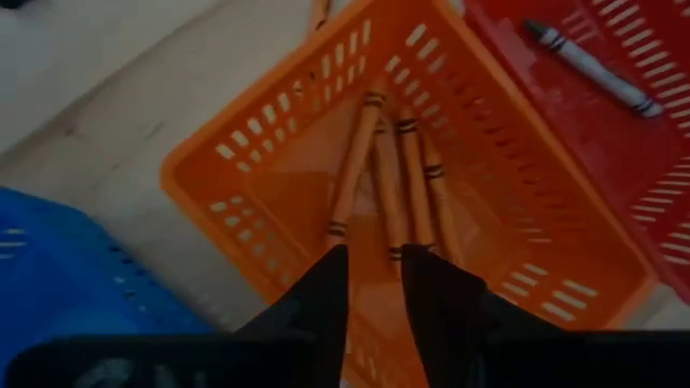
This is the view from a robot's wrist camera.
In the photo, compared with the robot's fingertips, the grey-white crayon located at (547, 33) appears higher.
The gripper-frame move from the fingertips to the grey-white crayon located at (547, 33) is 9.2 cm to the right, 7.4 cm up and 10.0 cm forward.
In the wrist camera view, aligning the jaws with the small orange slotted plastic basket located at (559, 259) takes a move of 9.0 cm to the right and 2.8 cm down.
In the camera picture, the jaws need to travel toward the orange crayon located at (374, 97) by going up.
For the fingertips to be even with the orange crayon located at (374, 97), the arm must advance 7.4 cm.
